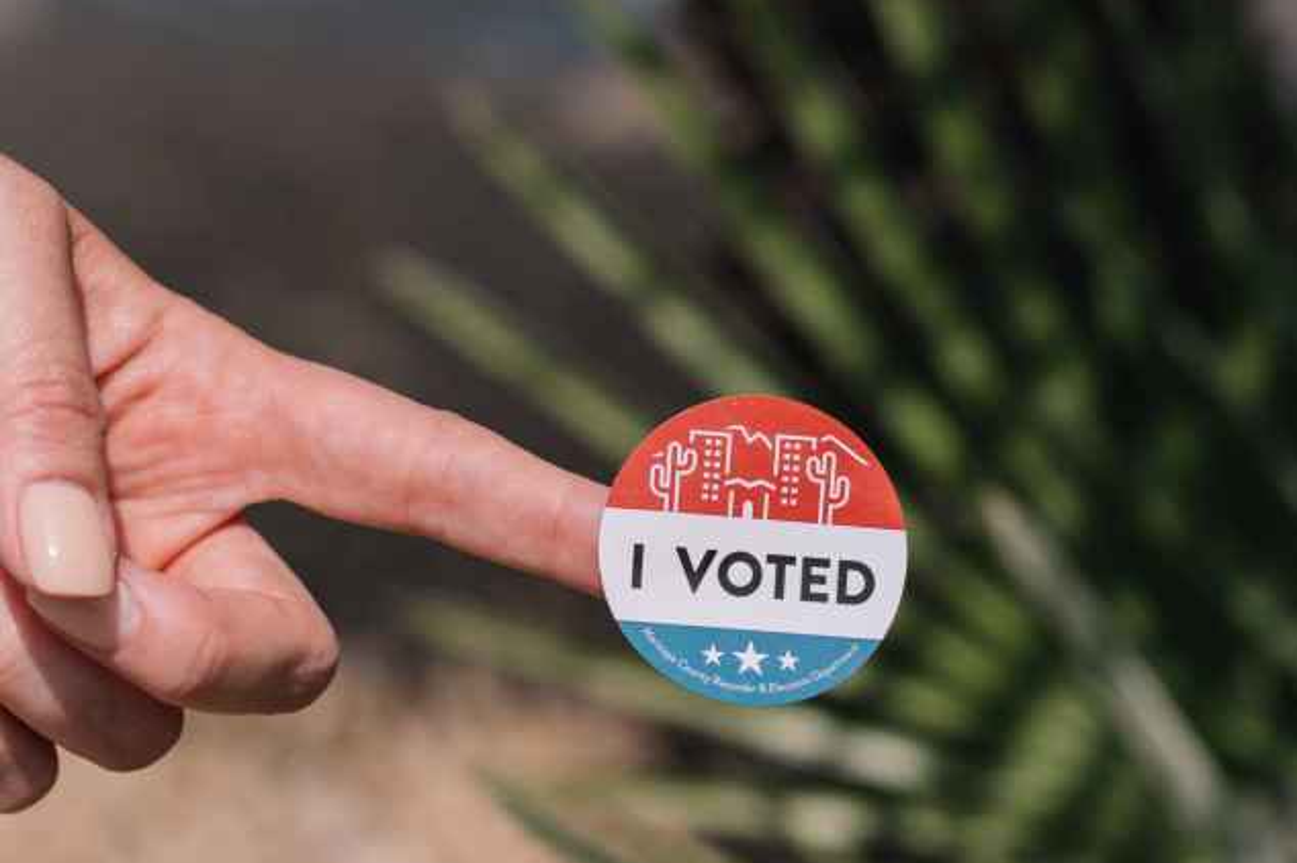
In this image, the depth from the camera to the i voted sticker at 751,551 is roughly 45.7 cm.
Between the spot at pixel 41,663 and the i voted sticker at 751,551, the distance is 10.3 cm.
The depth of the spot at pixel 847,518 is 45.8 cm.
